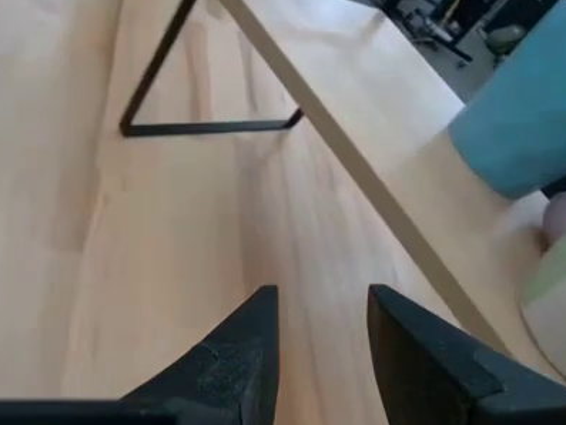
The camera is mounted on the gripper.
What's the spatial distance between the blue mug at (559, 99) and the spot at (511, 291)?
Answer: 115 mm.
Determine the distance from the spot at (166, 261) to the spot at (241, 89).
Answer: 251 mm.
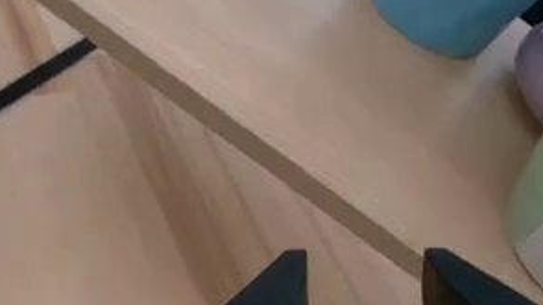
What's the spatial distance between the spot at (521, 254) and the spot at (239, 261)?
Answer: 176 mm.
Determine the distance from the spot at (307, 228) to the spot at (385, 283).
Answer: 61 mm.
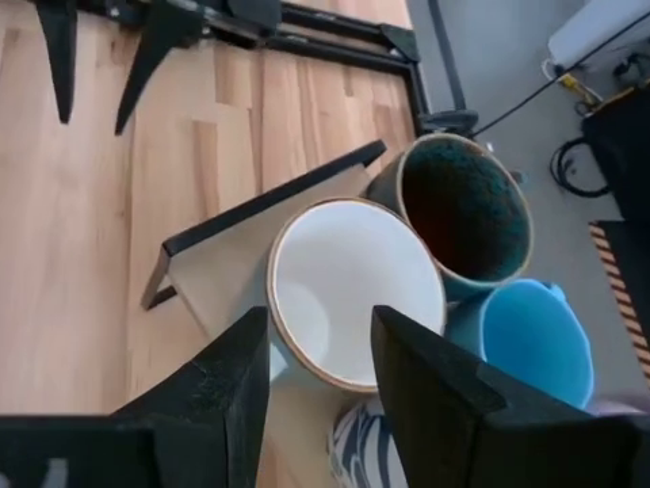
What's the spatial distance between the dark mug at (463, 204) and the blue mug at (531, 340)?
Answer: 104 mm.
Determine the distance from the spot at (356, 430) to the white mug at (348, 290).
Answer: 95 mm.
